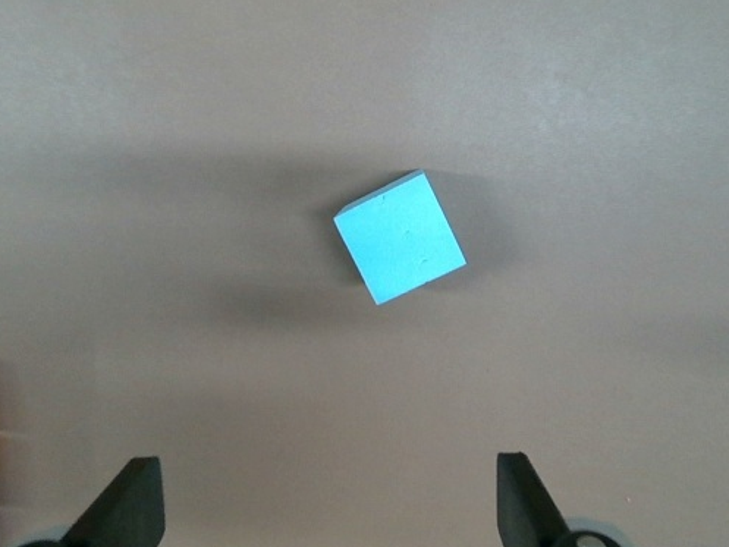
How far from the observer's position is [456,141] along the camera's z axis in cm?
37.4

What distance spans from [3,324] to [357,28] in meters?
0.347

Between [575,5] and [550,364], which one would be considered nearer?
[575,5]

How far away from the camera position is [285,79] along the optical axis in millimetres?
375

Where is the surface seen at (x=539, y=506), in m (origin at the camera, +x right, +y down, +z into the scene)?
(0.037, 0.049, 0.121)

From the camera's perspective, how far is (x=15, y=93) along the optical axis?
39.6 centimetres

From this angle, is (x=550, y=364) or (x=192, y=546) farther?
(x=192, y=546)

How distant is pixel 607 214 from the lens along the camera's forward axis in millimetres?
375

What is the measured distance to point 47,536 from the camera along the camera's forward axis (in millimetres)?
481

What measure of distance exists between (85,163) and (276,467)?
0.874 feet

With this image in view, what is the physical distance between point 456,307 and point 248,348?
6.12 inches

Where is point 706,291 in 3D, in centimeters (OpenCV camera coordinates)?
(23.1, 1.2, 38.0)

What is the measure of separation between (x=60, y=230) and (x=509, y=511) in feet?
1.278

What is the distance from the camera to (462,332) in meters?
0.404

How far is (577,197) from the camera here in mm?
374

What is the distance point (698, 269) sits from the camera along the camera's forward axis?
14.85 inches

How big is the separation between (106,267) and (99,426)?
0.427ft

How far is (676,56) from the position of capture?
0.348 m

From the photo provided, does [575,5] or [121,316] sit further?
[121,316]

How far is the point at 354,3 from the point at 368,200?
0.449 feet

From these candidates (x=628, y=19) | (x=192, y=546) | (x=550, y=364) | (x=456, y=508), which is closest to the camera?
(x=628, y=19)

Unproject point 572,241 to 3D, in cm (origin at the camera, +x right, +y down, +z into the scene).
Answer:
(14.1, -2.2, 38.1)

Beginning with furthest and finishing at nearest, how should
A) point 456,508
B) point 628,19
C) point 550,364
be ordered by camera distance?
point 456,508, point 550,364, point 628,19
